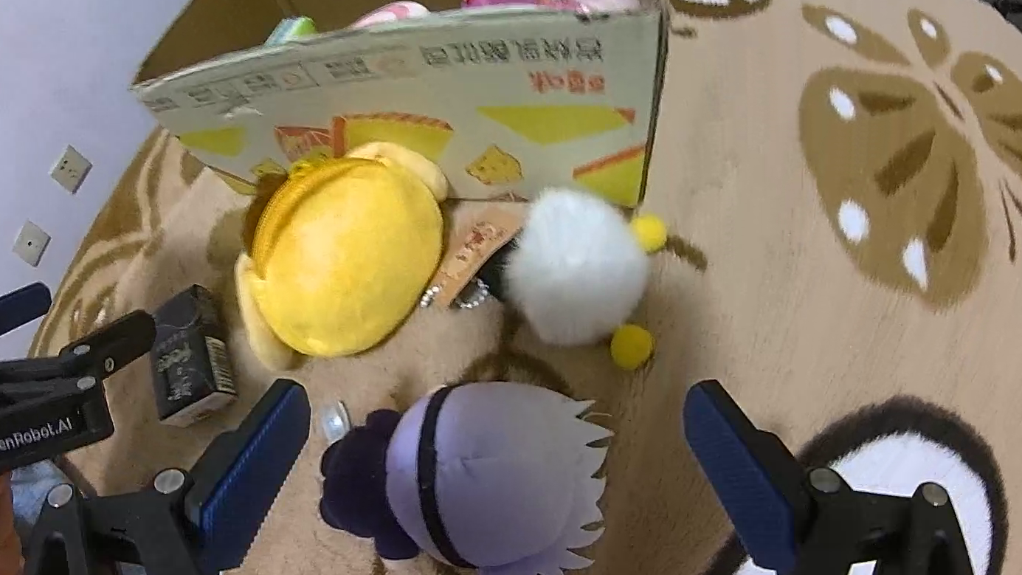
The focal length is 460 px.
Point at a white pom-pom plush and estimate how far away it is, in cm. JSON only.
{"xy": [578, 268], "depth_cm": 15.7}
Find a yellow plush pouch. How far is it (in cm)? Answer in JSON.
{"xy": [344, 252], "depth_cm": 16.4}
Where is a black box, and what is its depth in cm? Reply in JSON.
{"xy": [189, 358], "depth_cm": 18.6}
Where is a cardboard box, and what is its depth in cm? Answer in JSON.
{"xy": [525, 102], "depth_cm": 15.0}
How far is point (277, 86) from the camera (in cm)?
15.2
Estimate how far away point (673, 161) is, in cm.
20.7
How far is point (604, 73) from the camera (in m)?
0.132
